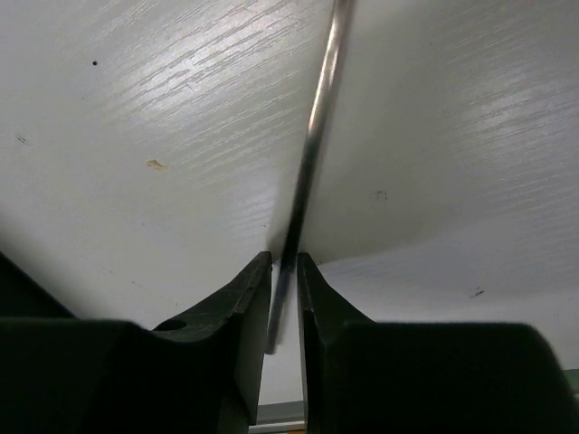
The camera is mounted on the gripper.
The scene depth at the spot at (31, 370) is 31 millimetres.
The distance between the lens and the spot at (268, 307) is 133 millimetres.
In camera coordinates, the spot at (205, 303) has a depth of 90 millimetres.
Looking through the camera, the spot at (156, 61) is about 113 millimetres away.
The spot at (193, 89) sits 117 millimetres from the camera.
Given the spot at (321, 268) and the spot at (160, 117), the farther one from the lens is the spot at (321, 268).
Measured point to point, the spot at (205, 303) and the spot at (268, 307) are 46 millimetres apart.
